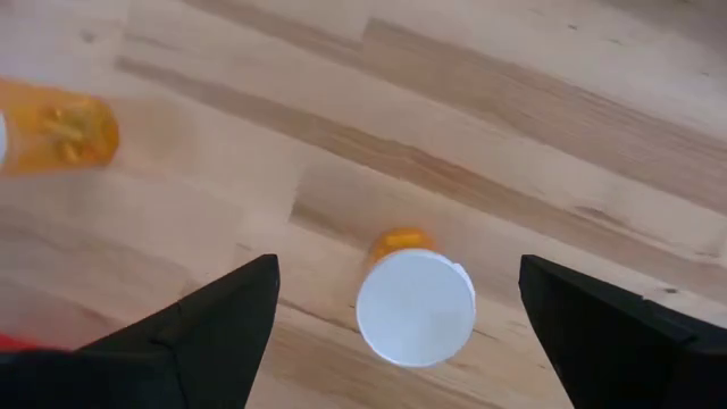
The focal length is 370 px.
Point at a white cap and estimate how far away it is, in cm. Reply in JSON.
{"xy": [415, 305], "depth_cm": 13.6}
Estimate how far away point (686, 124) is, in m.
0.189
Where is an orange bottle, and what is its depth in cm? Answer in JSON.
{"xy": [59, 128], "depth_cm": 16.1}
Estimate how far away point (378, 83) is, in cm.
19.0
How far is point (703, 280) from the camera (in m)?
0.201
